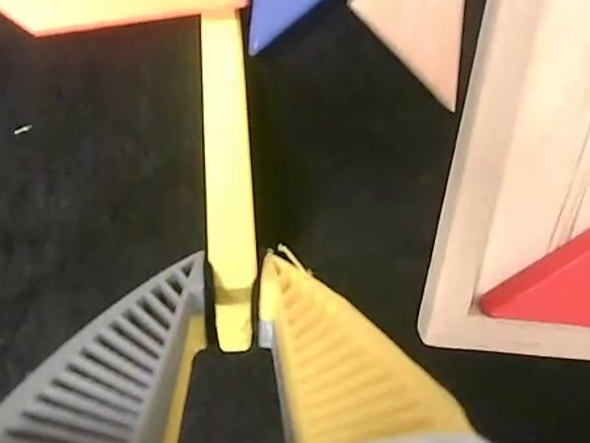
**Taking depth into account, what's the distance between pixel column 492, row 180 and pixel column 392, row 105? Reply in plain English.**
distance from pixel column 492, row 180 to pixel column 392, row 105 is roughly 0.029 metres

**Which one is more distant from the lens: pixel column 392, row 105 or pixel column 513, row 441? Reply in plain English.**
Between pixel column 392, row 105 and pixel column 513, row 441, the object deeper in the scene is pixel column 513, row 441.

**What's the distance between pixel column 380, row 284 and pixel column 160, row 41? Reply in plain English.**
The direct distance between pixel column 380, row 284 and pixel column 160, row 41 works out to 0.084 metres.

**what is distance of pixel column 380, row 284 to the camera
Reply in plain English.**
Judging by eye, pixel column 380, row 284 is 0.163 metres from the camera.

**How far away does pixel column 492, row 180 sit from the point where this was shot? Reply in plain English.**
From the viewpoint of this photo, pixel column 492, row 180 is 0.145 metres away.

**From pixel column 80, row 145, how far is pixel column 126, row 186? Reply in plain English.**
The Euclidean distance from pixel column 80, row 145 to pixel column 126, row 186 measures 0.015 metres.

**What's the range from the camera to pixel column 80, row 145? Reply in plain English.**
The camera is separated from pixel column 80, row 145 by 0.142 metres.

